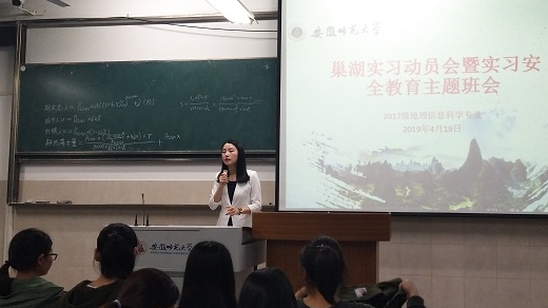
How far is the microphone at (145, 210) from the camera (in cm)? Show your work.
Edge pixels: (144, 193), (146, 226)
True size parallel to the image plane ≈ 28.6 cm
Size in pixels = √((146 - 144)² + (226 - 193)²) = 33 px
Focal length ≈ 600 px
Depth = focal length × true size / size in pixels = 600 × 28.6 / 33 = 520.0 cm
